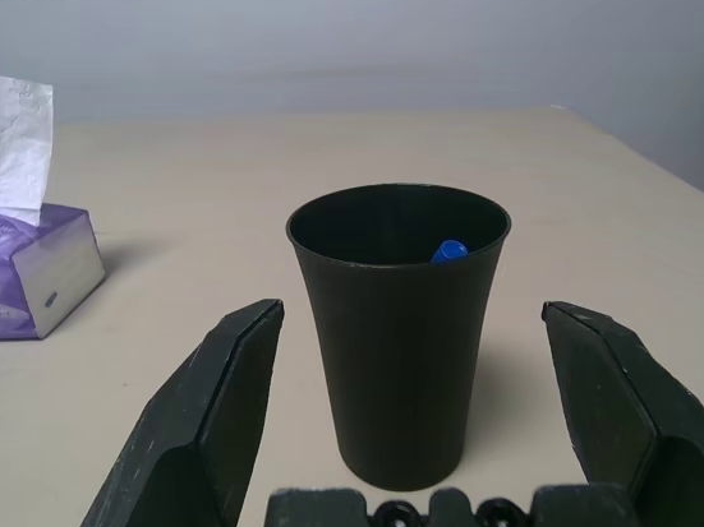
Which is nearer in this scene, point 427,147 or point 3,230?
point 3,230

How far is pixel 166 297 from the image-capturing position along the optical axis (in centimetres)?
37.8

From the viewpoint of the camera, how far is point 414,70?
1.308 m

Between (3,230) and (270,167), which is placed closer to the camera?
(3,230)

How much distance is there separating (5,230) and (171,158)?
0.451 m

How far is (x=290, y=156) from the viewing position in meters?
0.743

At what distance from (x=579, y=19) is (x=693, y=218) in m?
1.013

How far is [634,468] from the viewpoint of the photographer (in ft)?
0.263

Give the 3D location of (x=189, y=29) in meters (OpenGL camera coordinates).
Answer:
(-0.404, 0.582, -1.263)

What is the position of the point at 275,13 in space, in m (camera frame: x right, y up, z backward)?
(-0.188, 0.615, -1.244)

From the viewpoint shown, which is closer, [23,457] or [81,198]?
[23,457]

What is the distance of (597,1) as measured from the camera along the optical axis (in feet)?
4.082

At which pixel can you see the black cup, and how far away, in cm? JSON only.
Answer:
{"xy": [400, 328], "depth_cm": 17.1}

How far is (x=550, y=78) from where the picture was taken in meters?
1.330

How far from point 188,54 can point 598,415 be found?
139.7cm

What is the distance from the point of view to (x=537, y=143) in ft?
2.457

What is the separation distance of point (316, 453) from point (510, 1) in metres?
1.311

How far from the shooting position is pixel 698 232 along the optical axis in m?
0.439
